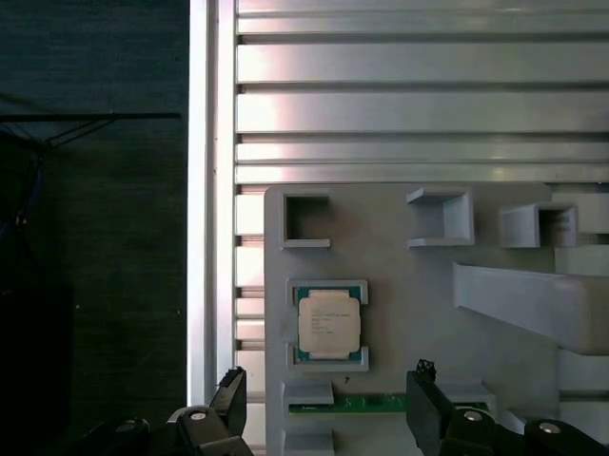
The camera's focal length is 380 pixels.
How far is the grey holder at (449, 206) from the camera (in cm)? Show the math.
Physical size ≈ 3.9 cm
Edge pixels: (439, 187), (441, 246)
Size in the image = sqrt((441 - 439)^2 + (246 - 187)^2) = 59 px
Depth = focal length * physical size / size in the image = 380 * 3.9 / 59 = 25.1 cm
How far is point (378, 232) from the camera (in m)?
0.28
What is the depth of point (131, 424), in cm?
10.1
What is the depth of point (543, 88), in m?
0.29
